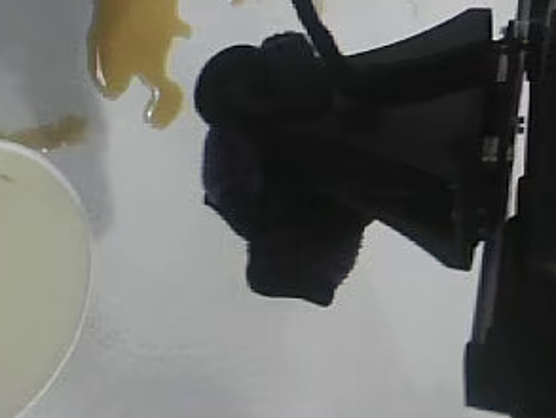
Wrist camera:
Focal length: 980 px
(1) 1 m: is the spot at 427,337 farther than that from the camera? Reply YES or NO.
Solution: NO.
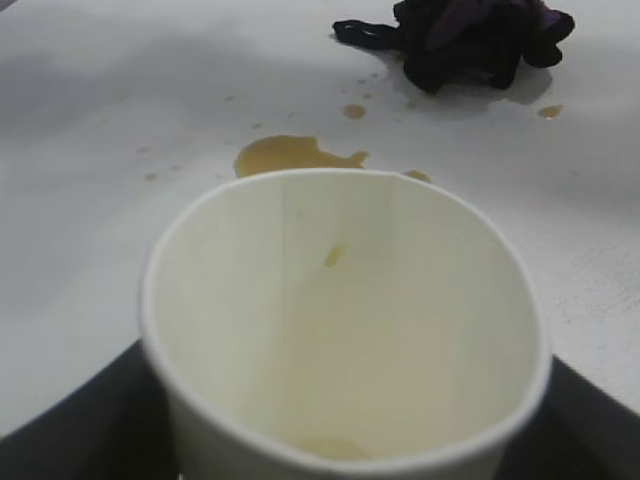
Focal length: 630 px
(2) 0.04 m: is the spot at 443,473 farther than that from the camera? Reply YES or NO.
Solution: YES.
